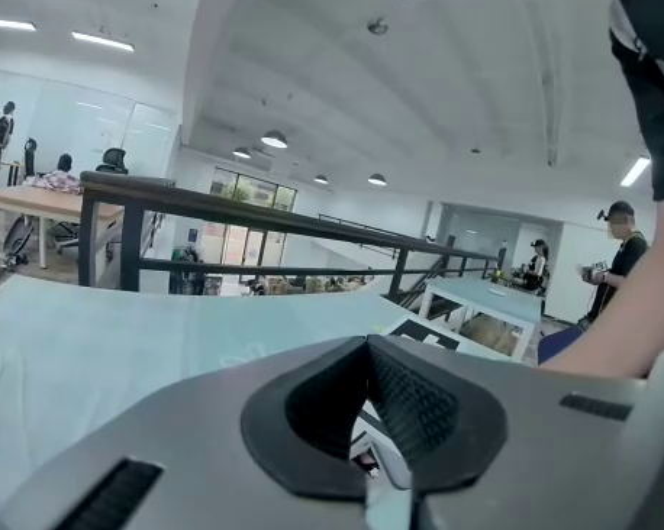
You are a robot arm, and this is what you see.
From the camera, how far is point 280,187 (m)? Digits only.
6.397
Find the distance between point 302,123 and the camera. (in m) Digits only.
4.871
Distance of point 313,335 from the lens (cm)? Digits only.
54.2
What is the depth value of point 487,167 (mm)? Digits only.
4192
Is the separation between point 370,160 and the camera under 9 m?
Yes.
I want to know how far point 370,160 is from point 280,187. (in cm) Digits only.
289.7
